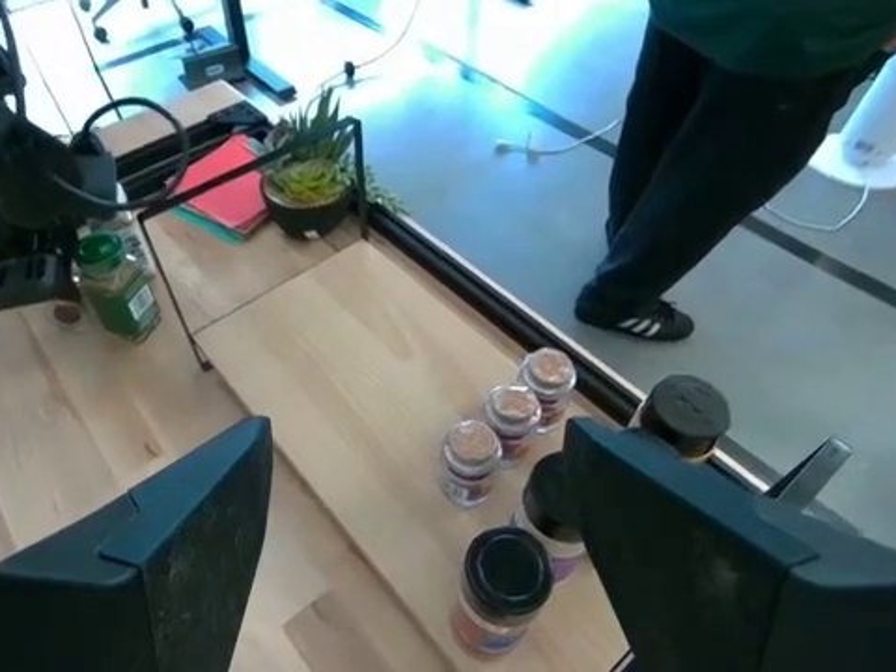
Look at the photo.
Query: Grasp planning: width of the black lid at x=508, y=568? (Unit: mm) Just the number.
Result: 43
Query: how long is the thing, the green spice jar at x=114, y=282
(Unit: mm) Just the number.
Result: 111
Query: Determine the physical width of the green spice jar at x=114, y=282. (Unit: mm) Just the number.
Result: 55
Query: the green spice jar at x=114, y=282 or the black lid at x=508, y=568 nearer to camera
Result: black lid
